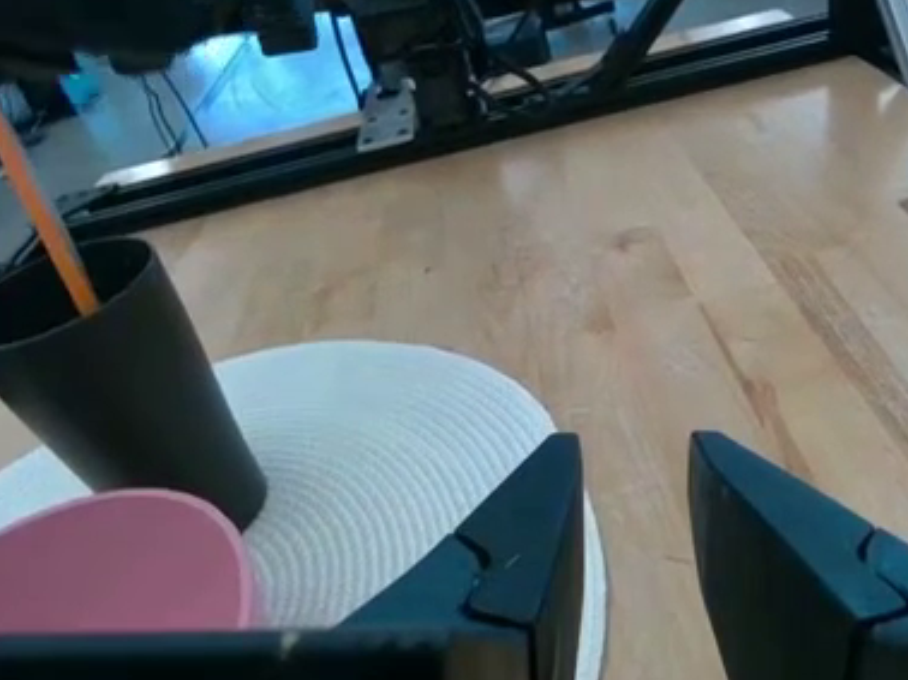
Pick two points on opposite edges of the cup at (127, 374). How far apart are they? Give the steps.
Physical size ~ 14.8 cm
Edges: (19, 267), (261, 508)
Size in pixels = sqrt((261 - 19)**2 + (508 - 267)**2) = 342 px
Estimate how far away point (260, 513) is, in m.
0.373
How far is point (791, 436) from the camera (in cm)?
35.0
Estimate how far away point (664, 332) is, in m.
0.428
